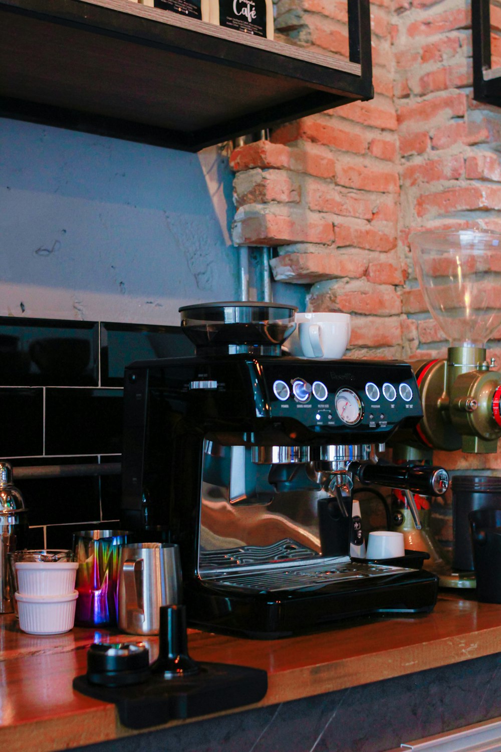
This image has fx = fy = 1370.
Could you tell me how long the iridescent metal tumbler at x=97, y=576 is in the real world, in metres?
Somewhere around 0.12 m.

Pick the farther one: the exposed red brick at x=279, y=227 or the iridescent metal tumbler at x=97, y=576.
The exposed red brick is further.

